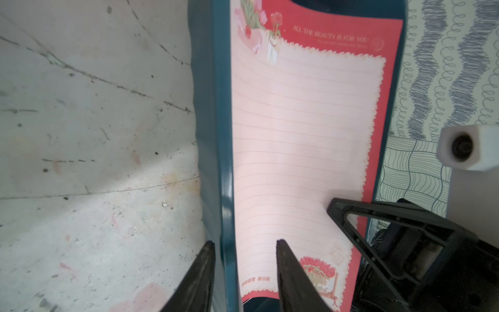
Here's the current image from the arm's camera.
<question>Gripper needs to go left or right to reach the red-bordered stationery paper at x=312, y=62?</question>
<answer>Right.</answer>
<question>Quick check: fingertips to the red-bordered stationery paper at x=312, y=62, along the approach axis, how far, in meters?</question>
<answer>0.091m.</answer>
